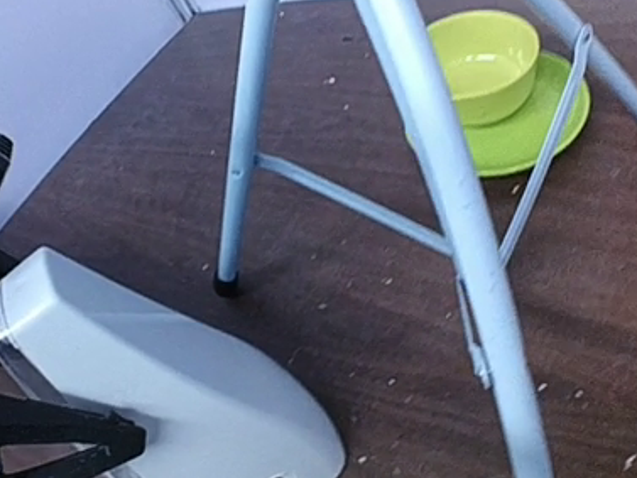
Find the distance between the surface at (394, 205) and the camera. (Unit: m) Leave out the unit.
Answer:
0.431
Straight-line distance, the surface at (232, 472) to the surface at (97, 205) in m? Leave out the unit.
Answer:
0.418
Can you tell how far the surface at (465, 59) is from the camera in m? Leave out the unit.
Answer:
0.468
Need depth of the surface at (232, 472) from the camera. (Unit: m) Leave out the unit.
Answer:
0.264
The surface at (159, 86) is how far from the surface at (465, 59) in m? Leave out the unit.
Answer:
0.427
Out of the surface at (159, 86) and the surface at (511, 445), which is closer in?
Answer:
surface at (511, 445)
